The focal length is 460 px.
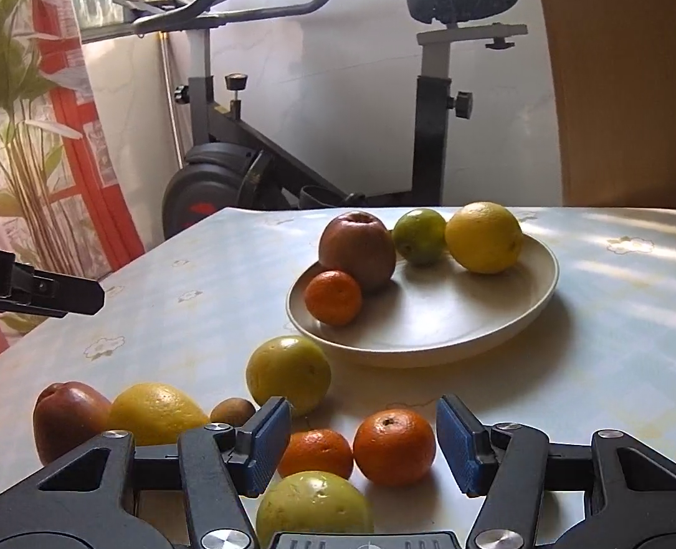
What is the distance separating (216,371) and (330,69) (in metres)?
1.063

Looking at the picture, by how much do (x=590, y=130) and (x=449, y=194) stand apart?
74.1cm

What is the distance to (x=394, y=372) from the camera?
10.88 inches

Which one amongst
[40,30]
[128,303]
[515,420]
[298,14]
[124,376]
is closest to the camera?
[515,420]

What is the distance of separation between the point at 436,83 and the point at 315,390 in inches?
28.36

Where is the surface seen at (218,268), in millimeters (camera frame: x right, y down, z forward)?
(-133, -7, 506)

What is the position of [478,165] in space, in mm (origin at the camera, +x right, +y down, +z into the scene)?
(351, -277, 1115)

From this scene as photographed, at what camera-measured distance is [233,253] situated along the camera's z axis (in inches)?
21.33

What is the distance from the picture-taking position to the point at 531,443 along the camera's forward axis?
0.276ft

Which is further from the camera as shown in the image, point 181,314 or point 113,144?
point 113,144

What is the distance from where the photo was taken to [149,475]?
85 mm

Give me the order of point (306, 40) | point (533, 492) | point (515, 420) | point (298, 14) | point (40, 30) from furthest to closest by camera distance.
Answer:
point (306, 40)
point (298, 14)
point (40, 30)
point (515, 420)
point (533, 492)

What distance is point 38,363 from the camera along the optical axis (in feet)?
1.299

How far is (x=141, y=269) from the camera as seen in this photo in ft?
1.896

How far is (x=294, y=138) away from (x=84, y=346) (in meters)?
1.042

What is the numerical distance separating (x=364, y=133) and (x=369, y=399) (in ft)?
3.501

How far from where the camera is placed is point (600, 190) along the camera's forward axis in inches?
18.61

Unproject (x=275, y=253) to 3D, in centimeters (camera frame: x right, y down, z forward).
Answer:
(-6.9, -2.3, 51.0)

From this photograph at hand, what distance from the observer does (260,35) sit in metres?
1.217

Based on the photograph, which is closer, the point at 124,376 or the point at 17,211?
the point at 124,376

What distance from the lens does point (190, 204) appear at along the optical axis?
3.949 ft

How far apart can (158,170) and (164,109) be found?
0.686ft

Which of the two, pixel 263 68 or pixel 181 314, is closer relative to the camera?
pixel 181 314
